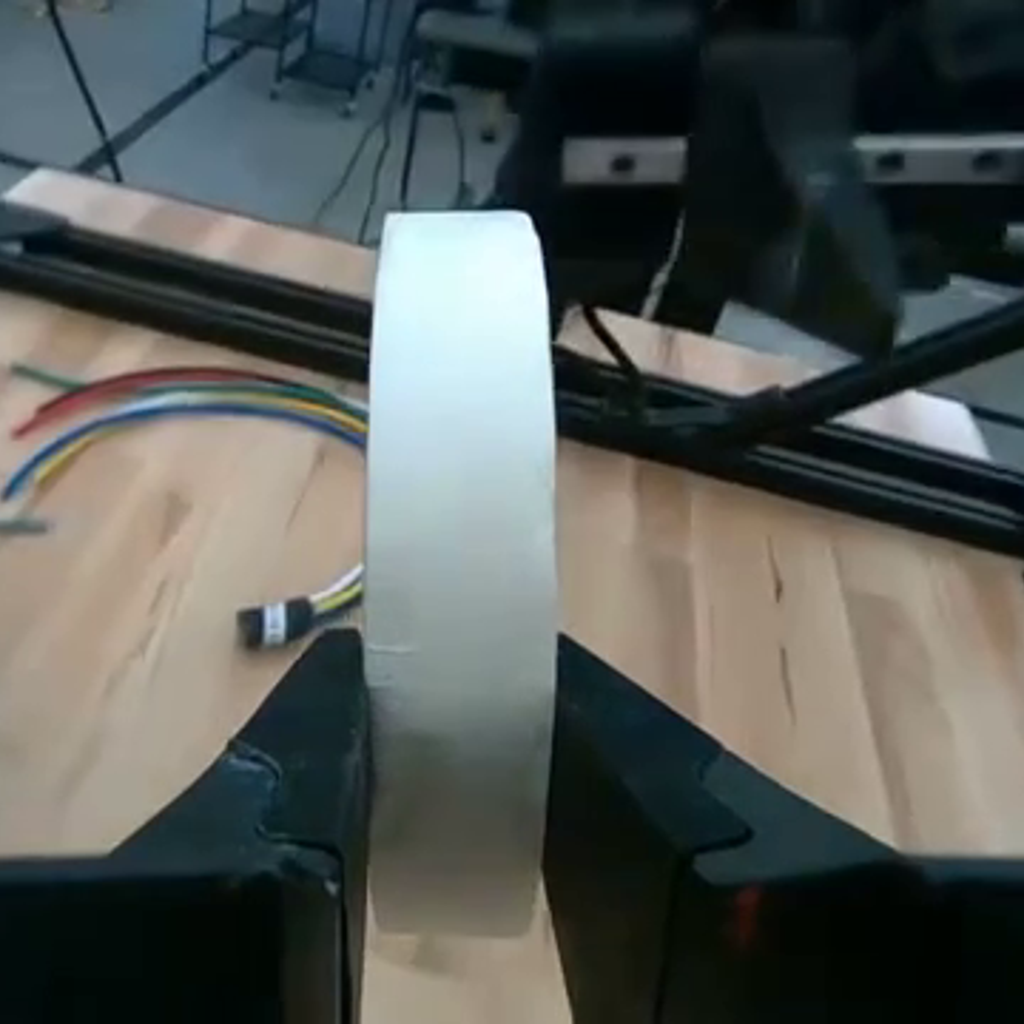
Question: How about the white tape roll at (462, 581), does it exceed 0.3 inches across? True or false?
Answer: true

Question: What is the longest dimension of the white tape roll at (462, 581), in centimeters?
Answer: 8.2

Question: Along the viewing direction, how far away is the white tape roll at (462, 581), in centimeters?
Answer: 8.8

